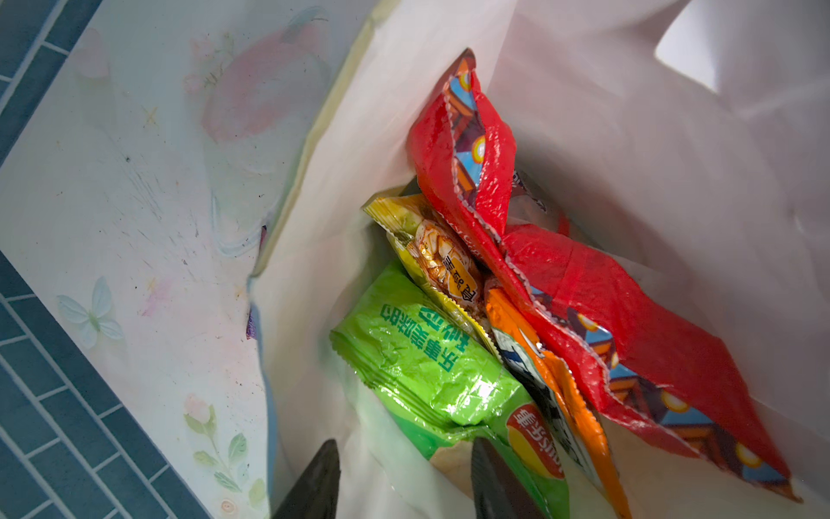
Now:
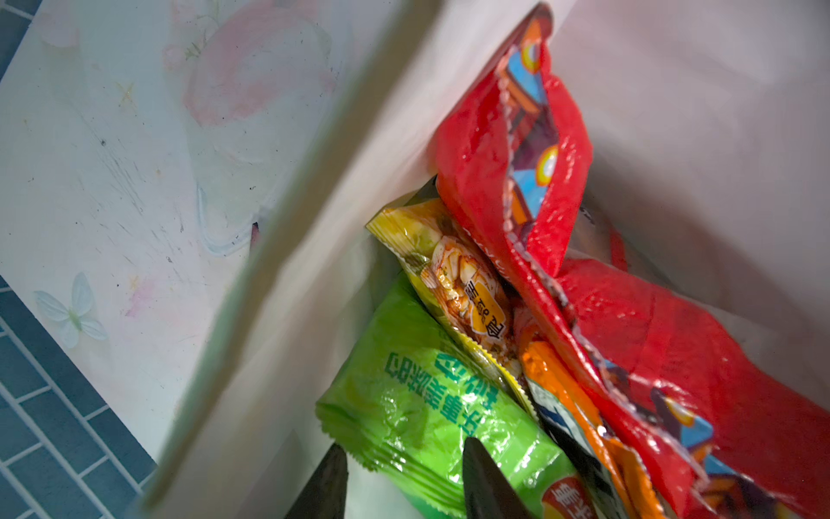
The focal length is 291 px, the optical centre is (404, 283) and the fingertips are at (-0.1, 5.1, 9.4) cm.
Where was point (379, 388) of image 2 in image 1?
[376, 326]
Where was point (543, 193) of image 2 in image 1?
[480, 168]
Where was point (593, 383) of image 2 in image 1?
[527, 306]
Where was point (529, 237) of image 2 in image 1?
[476, 201]
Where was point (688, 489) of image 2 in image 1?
[600, 383]
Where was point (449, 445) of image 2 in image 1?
[432, 378]
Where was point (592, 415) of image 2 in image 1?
[532, 337]
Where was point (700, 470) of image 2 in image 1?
[602, 362]
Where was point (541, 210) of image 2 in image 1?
[481, 181]
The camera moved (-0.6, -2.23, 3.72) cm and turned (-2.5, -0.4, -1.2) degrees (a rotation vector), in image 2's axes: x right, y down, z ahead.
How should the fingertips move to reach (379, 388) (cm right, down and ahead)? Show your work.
In image 1: (376, 326)
Lens distortion: small
Without the rotation = (376, 326) rotated by (2.5, 0.4, 1.2) degrees = (377, 313)
Disparity in y = 313 - 388 = -75 px
Pixels from centre = 313 - 283 = 30 px
Depth = (focal length * move down - pixels from centre * move ahead) / disparity = (291 * (-2.23) - 30 * 3.72) / (-75) = (-648.93 - 111.6) / (-75) = -760.53 / (-75) = 10.1 cm
Right of the camera ≈ -0.8 cm
Down from the camera ≈ 3.4 cm
Offset = (right, down, depth) - fingertips = (-0.8, 3.4, 10.1) - (-0.1, 5.1, 9.4) = (-0.7, -1.7, 0.7) cm
Would closing now pinch that exact spot? maybe
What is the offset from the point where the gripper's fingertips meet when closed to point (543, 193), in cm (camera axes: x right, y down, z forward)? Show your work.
In image 1: (480, 168)
Lens distortion: small
Without the rotation = (480, 168) rotated by (2.5, 0.4, 1.2) degrees = (486, 155)
Disparity in x = 486 - 543 = -57 px
Pixels from centre = 486 - 404 = 82 px
Depth = (focal length * move right - pixels from centre * move ahead) / disparity = (291 * (-0.6) - 82 * 3.72) / (-57) = (-174.6 - 305.04) / (-57) = -479.64 / (-57) = 8.4 cm
Right of the camera ≈ 4.0 cm
Down from the camera ≈ -2.4 cm
Offset = (right, down, depth) - fingertips = (4.0, -2.4, 8.4) - (-0.1, 5.1, 9.4) = (4.1, -7.5, -1.0) cm
Would closing now pinch that exact spot? no
